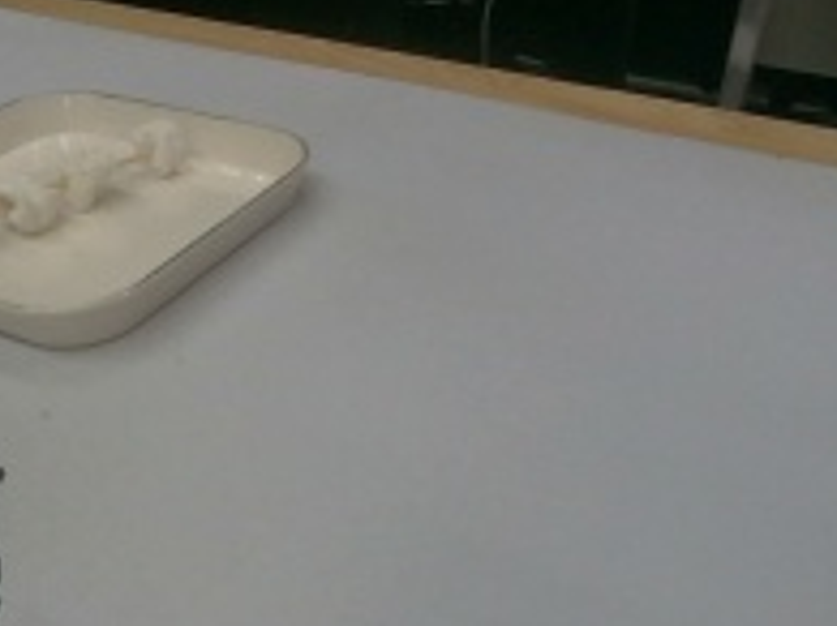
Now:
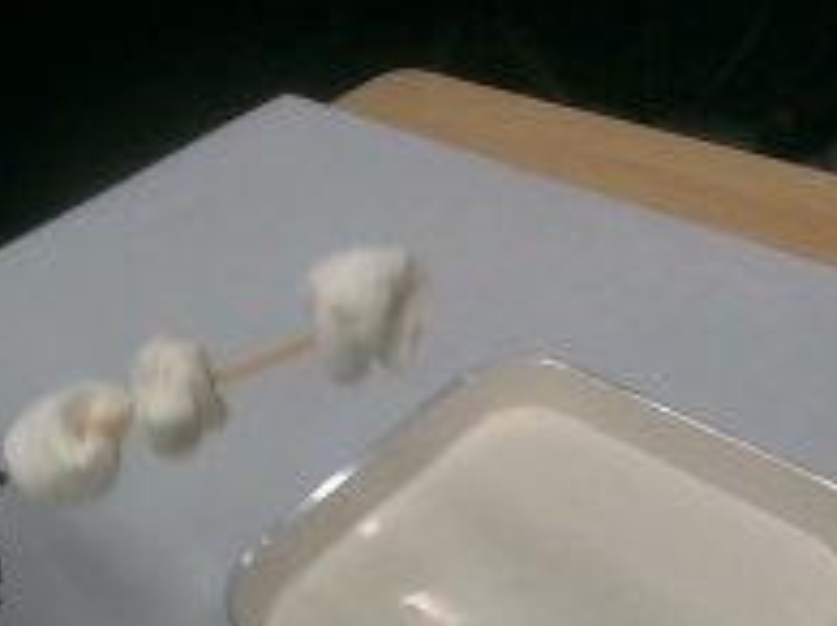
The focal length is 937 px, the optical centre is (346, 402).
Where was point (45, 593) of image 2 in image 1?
out of view
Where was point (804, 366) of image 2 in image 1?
[279, 108]
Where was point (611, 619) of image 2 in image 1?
[117, 223]
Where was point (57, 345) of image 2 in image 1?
out of view
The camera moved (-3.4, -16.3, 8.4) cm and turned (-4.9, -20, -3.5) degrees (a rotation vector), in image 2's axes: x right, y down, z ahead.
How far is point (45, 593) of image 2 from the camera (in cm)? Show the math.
Match in image 1: out of view, so can't triangulate
Depth by eye ≈ 32.2 cm
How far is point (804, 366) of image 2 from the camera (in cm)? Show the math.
Match in image 1: (279, 108)
Lens distortion: small
Without the rotation = (279, 108) rotated by (4.9, 20, 3.5) degrees = (639, 9)
Disparity in y = 9 − 366 = -357 px
Pixels from centre = 9 − 402 = -393 px
Depth = (focal length × move down − pixels from centre × move ahead) / disparity = (937 × (-16.3) − (-393) × 8.4) / (-357) = (-15273.1 − (-3301.2)) / (-357) = -11971.9 / (-357) = 33.5 cm
